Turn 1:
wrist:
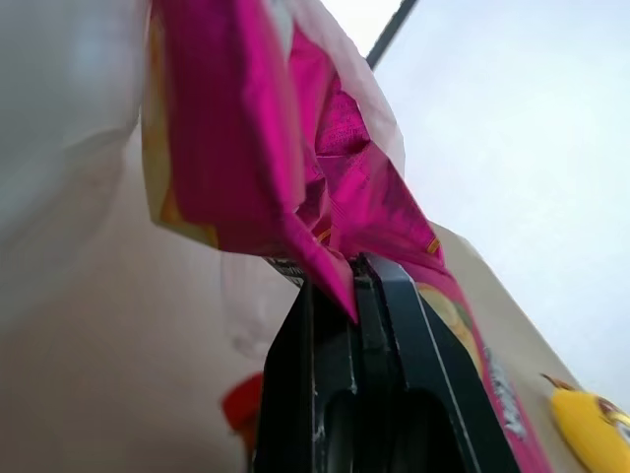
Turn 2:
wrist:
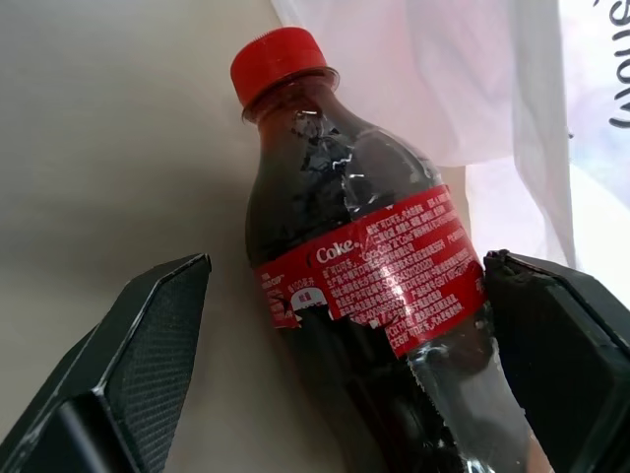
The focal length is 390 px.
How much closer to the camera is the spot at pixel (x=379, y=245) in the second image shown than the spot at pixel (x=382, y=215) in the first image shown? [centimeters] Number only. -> 3.3
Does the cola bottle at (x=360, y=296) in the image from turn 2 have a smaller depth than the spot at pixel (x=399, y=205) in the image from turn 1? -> Yes.
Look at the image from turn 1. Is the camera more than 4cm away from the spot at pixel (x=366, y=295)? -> Yes.
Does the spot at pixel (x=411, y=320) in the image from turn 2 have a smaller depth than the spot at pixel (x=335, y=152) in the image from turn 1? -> Yes.
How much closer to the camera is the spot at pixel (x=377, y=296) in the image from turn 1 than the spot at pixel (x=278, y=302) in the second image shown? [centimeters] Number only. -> 2.7
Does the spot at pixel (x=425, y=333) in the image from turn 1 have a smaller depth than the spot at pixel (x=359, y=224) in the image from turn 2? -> Yes.
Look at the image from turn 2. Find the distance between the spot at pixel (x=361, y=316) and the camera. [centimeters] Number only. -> 8.6
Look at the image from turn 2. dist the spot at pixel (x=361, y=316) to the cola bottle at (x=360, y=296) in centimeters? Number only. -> 0.5
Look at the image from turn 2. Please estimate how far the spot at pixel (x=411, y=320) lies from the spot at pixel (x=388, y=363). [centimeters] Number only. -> 1.1
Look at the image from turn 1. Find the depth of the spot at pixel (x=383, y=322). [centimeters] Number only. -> 6.4
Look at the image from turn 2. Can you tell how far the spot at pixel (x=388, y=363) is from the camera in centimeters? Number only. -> 8.2
